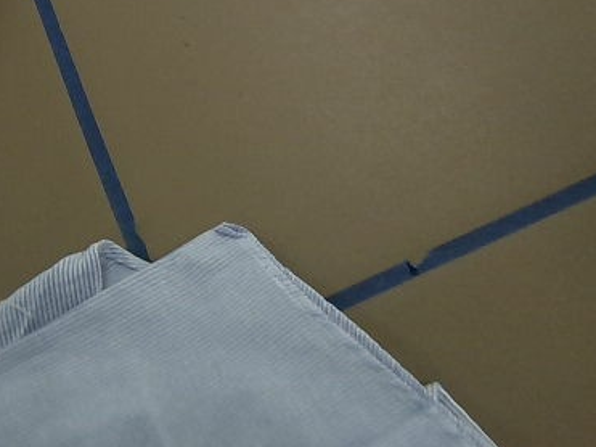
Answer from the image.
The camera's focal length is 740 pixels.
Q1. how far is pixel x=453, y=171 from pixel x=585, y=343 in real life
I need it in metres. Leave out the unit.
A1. 0.107

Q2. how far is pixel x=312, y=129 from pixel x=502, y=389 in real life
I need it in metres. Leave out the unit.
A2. 0.170

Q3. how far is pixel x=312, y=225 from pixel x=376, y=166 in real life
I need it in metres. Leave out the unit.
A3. 0.048

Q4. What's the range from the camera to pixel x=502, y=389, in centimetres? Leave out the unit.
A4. 35.0

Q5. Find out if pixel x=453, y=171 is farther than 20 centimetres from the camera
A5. Yes.

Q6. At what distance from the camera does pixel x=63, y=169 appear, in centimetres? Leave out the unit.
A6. 42.7

